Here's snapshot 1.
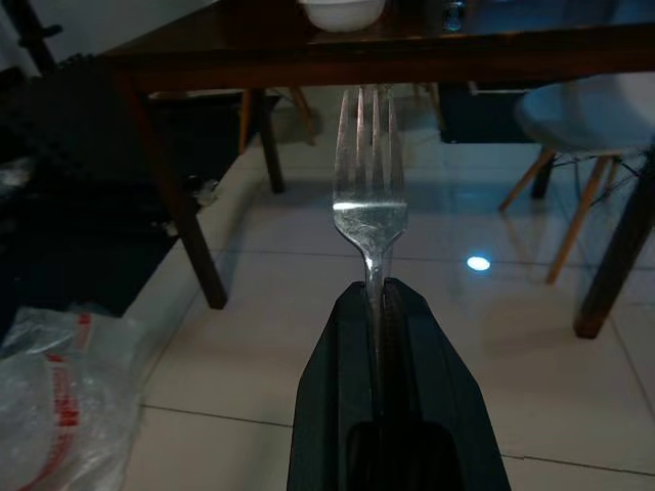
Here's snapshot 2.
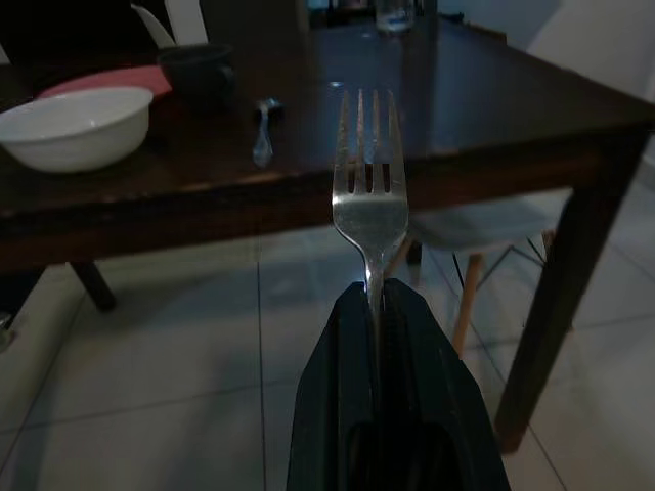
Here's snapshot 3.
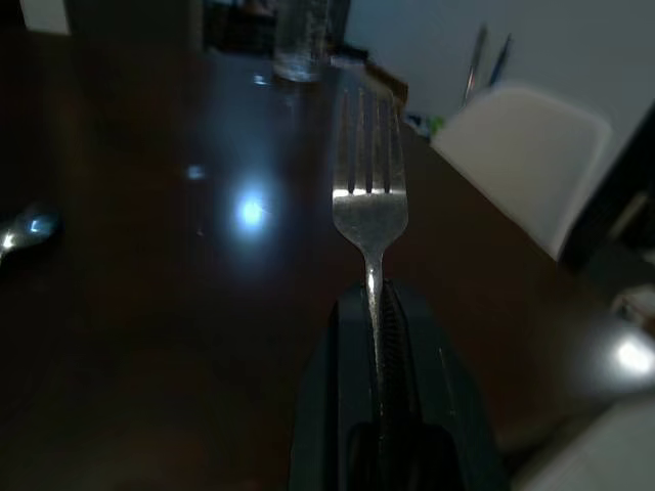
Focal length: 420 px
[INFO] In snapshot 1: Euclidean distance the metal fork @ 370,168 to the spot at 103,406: 93 cm.
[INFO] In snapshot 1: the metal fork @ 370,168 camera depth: 13 cm.
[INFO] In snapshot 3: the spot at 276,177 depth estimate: 41 cm.
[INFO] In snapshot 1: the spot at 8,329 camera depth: 104 cm.
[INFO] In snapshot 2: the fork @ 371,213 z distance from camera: 12 cm.
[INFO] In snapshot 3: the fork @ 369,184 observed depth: 14 cm.
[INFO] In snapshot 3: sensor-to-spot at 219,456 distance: 18 cm.
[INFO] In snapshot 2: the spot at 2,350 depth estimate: 111 cm.
